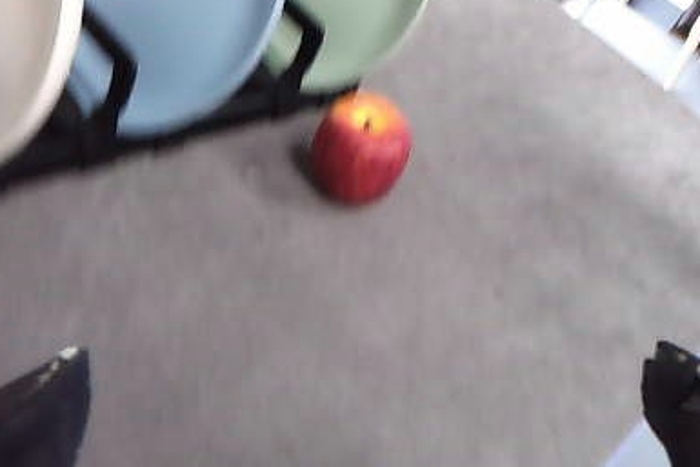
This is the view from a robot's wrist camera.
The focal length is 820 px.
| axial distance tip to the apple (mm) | 427 |
